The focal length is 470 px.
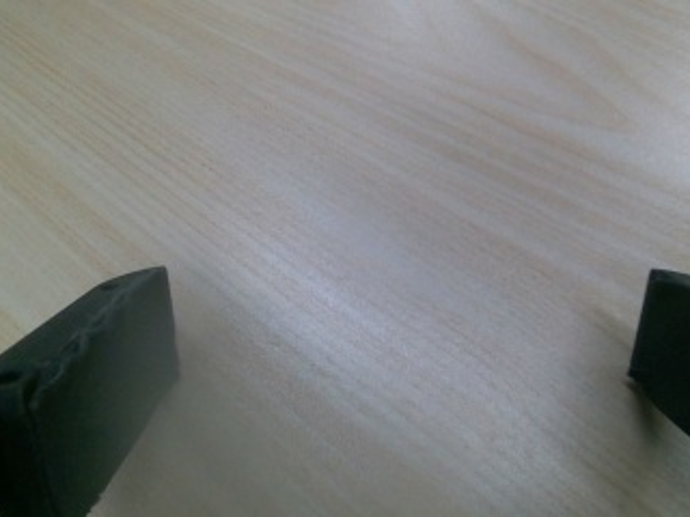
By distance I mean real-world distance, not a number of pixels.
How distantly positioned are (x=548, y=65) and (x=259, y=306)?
0.367ft

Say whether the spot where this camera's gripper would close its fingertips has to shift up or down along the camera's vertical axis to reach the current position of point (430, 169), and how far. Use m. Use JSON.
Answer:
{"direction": "up", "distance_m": 0.030}

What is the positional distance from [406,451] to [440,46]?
118 millimetres

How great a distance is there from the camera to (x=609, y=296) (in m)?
0.105

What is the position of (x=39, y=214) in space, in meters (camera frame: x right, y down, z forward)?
(-0.075, -0.011, 0.118)

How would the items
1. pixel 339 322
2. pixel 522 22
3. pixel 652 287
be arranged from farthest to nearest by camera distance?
pixel 522 22 > pixel 339 322 > pixel 652 287

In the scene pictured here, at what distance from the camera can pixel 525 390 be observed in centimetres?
9.6

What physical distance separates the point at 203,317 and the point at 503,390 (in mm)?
66

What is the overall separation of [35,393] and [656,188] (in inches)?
5.40

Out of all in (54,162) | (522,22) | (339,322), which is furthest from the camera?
(522,22)

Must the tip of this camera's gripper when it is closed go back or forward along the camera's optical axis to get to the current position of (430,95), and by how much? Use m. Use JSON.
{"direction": "forward", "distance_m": 0.023}

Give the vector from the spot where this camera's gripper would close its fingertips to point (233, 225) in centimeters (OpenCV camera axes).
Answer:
(-4.0, -1.5, 0.4)

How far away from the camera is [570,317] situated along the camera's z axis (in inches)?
4.06

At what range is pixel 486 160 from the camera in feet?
0.405

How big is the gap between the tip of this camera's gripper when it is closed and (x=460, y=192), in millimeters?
29

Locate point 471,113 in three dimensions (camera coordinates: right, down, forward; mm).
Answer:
(36, -41, 131)

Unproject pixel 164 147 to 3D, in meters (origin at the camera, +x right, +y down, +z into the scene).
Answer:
(-0.048, -0.030, 0.127)

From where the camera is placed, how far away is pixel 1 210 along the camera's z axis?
11.8cm

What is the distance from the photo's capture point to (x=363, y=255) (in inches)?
4.38

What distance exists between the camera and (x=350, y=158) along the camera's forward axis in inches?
4.91

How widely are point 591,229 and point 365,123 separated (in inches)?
2.57

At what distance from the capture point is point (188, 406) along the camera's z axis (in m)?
0.095

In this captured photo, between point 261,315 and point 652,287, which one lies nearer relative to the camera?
point 652,287

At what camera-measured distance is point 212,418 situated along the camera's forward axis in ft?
0.308

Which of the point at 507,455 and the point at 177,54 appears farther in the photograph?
the point at 177,54

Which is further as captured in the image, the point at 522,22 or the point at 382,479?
the point at 522,22

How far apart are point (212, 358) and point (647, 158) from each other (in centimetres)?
12.2
